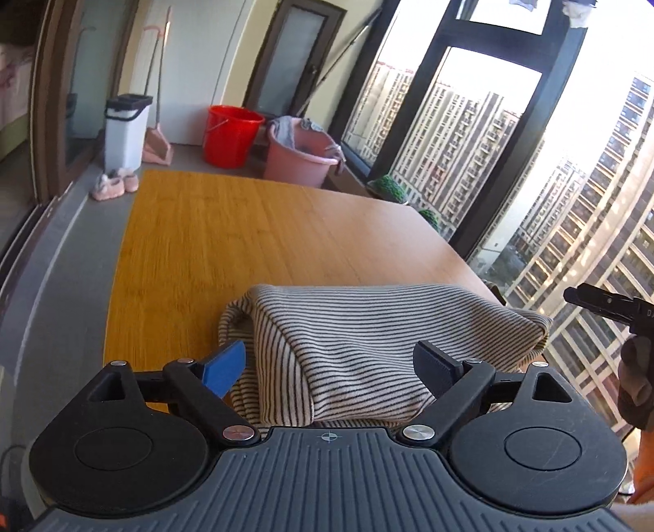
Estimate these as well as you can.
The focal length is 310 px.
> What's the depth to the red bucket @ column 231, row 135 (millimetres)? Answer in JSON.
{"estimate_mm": 1514}
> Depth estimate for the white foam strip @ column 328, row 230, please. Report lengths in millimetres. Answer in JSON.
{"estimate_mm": null}
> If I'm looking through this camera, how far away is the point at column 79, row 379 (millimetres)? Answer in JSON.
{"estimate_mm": 529}
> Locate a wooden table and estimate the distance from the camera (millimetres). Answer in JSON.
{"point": [229, 237], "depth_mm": 324}
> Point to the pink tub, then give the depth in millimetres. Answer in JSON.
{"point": [301, 158], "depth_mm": 1470}
